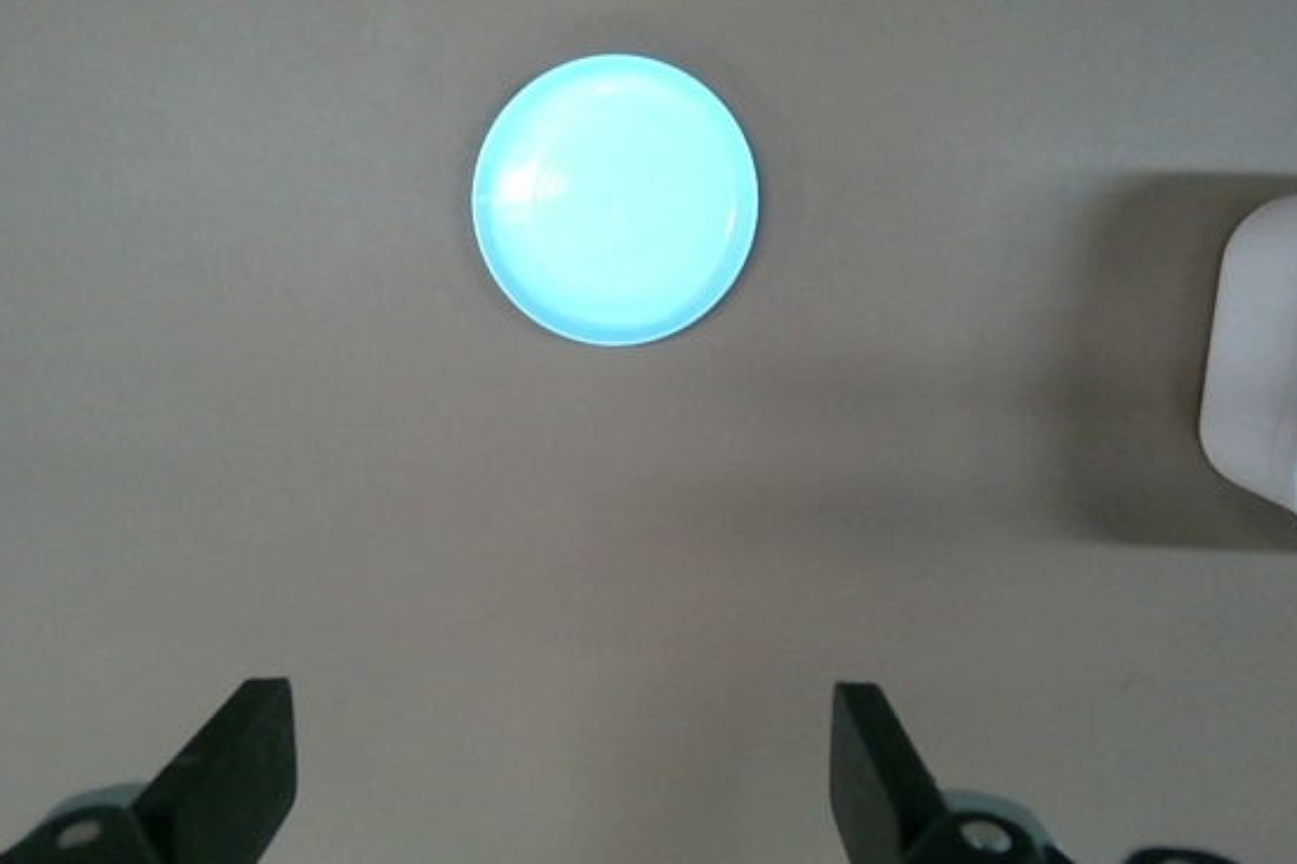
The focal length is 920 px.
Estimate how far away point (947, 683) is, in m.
0.659
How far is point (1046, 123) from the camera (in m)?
0.601
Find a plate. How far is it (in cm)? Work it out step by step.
Location: (615, 191)
Endpoints: (615, 55), (615, 344)
Span in the image = 344 - 55 = 289 px
Real span ≈ 18.6 cm
Depth = focal length × real span / span in the image = 920 × 18.6 / 289 = 59.2 cm
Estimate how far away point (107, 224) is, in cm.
61.7
